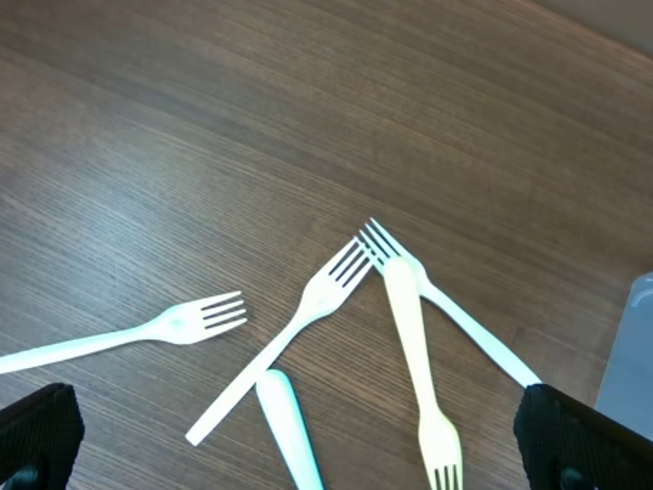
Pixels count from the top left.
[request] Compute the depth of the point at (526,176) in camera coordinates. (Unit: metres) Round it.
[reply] It's roughly 0.38 m from the lens.
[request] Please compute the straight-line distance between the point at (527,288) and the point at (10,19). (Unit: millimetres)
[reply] Roughly 451 mm.
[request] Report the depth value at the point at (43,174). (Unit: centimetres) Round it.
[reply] 32 cm from the camera.
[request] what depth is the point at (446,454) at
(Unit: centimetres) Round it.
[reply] I'd estimate 30 cm.
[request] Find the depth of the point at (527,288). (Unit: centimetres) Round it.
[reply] About 35 cm.
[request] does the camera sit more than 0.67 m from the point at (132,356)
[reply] No
